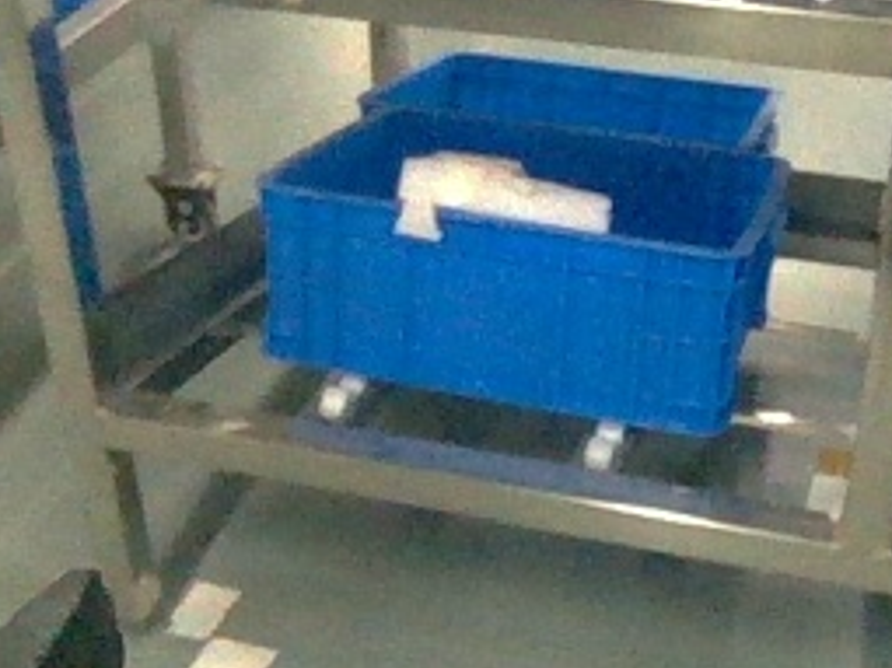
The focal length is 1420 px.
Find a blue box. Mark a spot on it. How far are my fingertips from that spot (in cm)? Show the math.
Where the fingertips would meet: at (709, 589), depth ≈ 10.0 cm
Blue box: at (617, 323), depth ≈ 114.6 cm
Forward = object depth - fingertip depth = 114.6 - 10.0 = 104.6 cm
Right of the fingertips ≈ 1.6 cm
Down from the fingertips ≈ 2.0 cm
Straight-line distance = √(forward² + right² + down²) = √(104.6² + 1.6² + 2.0²) = 104.6 cm
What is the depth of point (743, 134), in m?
1.591
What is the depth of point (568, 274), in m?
1.140
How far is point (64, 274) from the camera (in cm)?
111.0
